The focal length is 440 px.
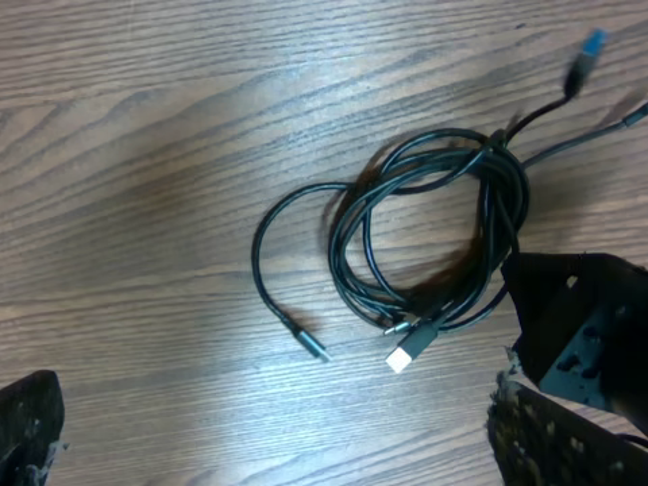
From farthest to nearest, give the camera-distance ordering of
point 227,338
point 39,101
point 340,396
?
point 340,396, point 227,338, point 39,101

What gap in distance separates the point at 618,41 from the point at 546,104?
5.9 centimetres

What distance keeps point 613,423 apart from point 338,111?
0.341 meters

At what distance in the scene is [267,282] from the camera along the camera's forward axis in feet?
1.001

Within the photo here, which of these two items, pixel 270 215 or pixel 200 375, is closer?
pixel 270 215

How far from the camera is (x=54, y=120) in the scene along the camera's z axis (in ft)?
0.841

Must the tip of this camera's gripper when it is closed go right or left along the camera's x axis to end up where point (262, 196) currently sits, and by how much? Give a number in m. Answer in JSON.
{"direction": "left", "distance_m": 0.031}

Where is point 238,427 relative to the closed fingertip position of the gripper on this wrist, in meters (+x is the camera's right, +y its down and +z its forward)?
(-0.056, 0.107, 0.236)

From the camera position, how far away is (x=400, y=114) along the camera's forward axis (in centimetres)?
29.1

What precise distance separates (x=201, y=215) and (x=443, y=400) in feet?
0.769

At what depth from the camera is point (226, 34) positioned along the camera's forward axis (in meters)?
0.261

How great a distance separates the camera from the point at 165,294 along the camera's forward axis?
295mm

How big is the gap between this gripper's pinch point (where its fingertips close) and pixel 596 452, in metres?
0.057

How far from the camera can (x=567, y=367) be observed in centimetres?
20.5

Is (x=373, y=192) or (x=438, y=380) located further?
(x=438, y=380)

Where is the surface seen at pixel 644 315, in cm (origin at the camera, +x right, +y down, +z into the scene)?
(13.8, 3.1, 20.2)

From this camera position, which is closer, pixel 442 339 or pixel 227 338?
pixel 227 338

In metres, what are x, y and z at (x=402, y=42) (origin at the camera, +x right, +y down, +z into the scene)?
(0.049, -0.126, 0.280)

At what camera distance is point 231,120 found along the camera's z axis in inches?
10.80

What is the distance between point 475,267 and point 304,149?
0.491ft

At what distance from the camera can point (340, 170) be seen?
294 millimetres

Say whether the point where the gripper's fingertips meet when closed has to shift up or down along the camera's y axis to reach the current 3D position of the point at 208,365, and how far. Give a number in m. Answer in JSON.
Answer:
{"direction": "down", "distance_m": 0.055}

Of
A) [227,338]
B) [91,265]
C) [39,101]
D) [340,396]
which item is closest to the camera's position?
[39,101]

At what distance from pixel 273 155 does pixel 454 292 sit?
16.2 cm

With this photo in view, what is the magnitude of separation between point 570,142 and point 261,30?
8.67 inches

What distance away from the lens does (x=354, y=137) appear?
290mm

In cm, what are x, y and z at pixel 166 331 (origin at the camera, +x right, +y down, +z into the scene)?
(-11.2, 6.3, 30.2)
